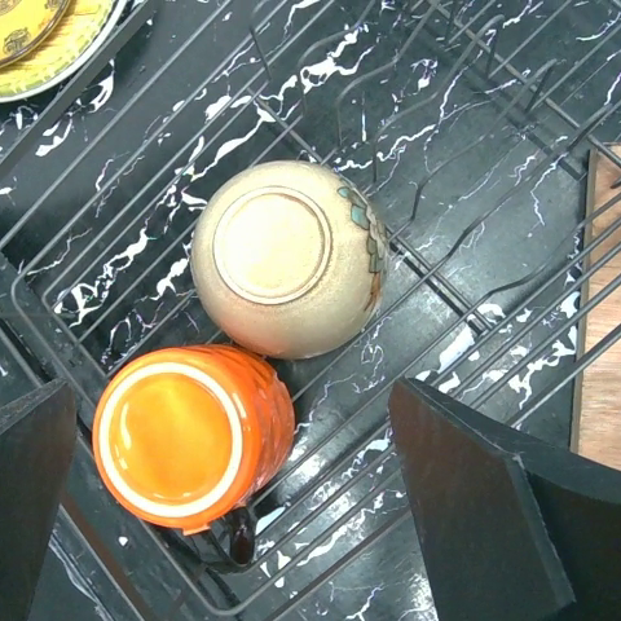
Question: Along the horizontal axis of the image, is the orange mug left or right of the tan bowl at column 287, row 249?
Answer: left

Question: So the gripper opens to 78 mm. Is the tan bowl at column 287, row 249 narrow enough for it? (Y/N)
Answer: N

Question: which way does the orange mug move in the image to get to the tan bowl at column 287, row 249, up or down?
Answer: up

